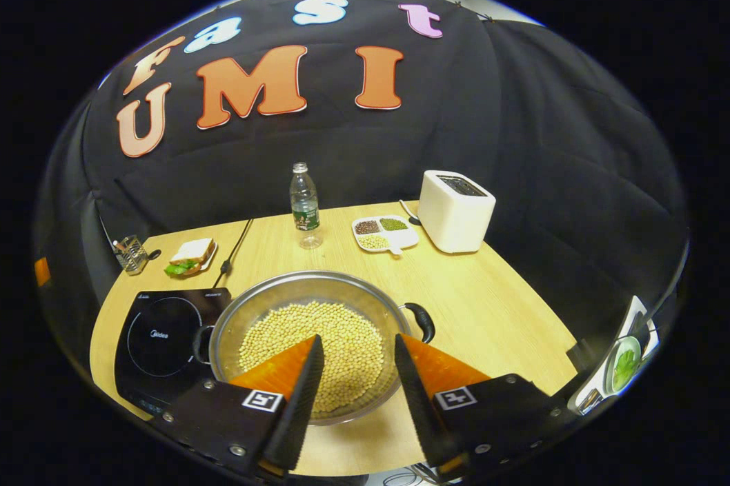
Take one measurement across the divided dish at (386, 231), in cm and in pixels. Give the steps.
True span ≈ 16.2 cm
Edges: (354, 235), (417, 235)
Apparent span = 417 − 354 = 63 px
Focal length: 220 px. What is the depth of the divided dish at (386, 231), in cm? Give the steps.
Depth = focal length × true span ÷ apparent span = 220 × 16.2 ÷ 63 = 56.6 cm
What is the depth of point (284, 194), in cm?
70.2
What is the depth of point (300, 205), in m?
0.464
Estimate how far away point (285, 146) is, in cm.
60.0
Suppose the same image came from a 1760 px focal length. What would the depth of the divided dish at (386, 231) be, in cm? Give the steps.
Depth = focal length × true span ÷ apparent span = 1760 × 16.2 ÷ 63 = 452.6 cm
